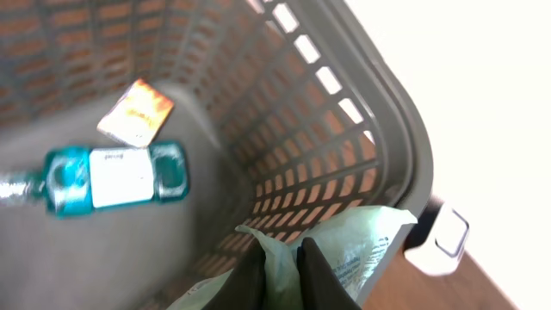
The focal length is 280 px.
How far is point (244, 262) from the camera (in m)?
0.075
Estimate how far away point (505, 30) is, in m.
0.385
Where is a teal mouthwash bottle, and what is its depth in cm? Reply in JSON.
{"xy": [90, 180], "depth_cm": 28.8}
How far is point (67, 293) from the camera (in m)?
0.272
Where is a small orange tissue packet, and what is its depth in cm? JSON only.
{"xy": [131, 124], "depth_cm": 33.8}
